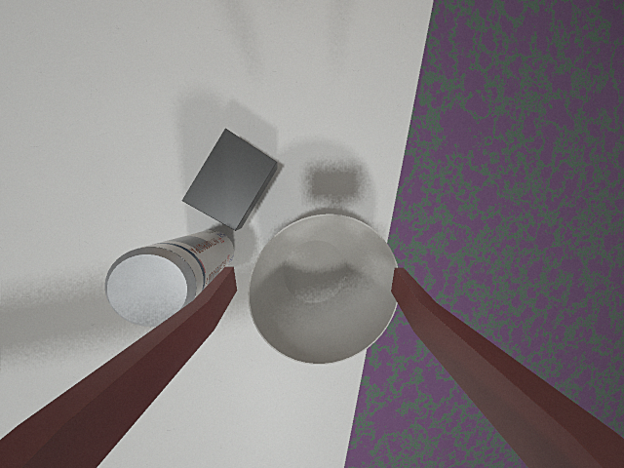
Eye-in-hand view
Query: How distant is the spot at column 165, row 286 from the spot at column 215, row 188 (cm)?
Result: 11.7
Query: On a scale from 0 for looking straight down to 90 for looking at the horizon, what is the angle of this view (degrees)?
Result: 11
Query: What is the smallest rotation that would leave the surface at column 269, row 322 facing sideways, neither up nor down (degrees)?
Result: 19
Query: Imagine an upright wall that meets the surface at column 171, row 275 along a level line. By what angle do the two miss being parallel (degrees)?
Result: 90
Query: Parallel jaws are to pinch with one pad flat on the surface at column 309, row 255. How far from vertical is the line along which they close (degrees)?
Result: 0
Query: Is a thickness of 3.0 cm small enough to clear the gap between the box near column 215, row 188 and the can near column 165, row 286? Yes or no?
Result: no
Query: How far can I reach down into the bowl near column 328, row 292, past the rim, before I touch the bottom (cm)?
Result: 7.1
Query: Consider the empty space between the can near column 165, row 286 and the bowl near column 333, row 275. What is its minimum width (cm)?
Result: 2.9
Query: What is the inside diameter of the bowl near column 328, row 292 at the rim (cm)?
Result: 15.2
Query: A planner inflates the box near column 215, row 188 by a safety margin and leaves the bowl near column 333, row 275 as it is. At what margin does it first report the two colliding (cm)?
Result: 4.1
